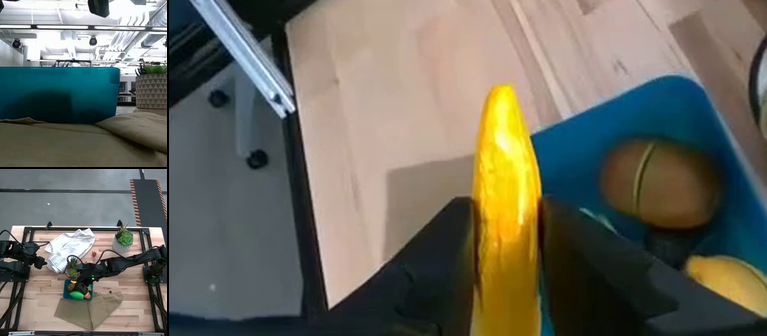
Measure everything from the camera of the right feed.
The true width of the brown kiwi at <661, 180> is 60 mm.
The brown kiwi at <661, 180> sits 255 mm from the camera.
